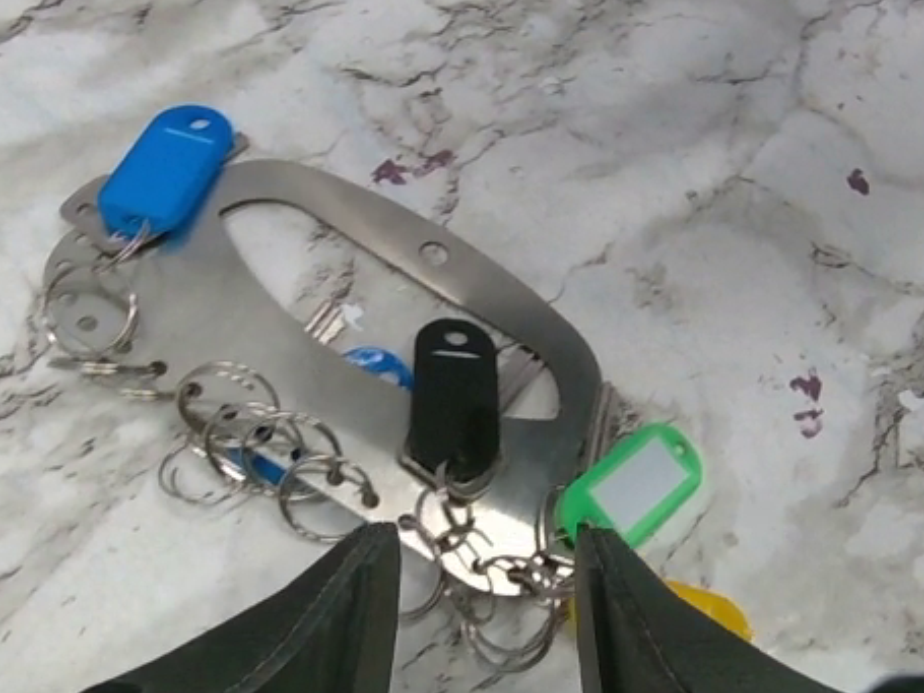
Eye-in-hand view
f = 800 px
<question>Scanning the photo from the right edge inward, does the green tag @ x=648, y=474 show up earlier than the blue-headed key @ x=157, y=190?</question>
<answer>yes</answer>
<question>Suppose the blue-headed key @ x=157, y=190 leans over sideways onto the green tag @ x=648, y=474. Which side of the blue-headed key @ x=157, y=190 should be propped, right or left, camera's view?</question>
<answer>right</answer>
